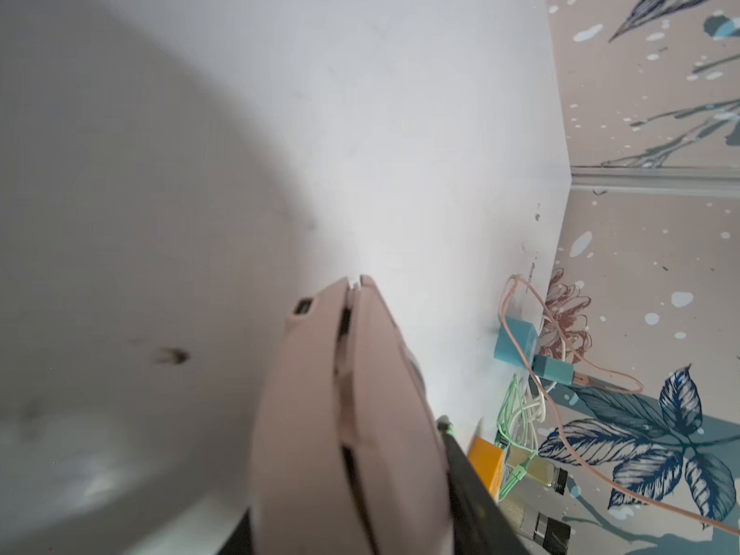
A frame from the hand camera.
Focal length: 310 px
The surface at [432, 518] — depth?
2.5in.
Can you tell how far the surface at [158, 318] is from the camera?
2.7in.
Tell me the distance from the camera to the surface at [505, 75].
8.7in.
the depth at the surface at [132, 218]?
2.4in.
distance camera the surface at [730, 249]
23.6in.
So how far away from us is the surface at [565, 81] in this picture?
17.2in.
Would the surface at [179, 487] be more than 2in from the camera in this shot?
Yes.
